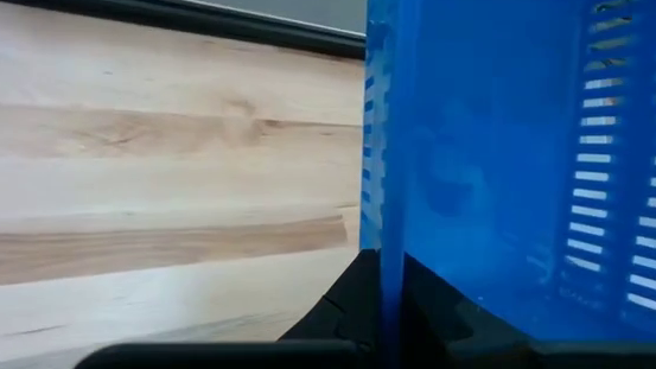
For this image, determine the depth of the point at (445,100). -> 14.0 centimetres
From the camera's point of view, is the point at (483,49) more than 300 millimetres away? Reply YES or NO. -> NO
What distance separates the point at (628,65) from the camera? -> 13.9 centimetres
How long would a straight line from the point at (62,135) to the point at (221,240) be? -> 13.5 centimetres
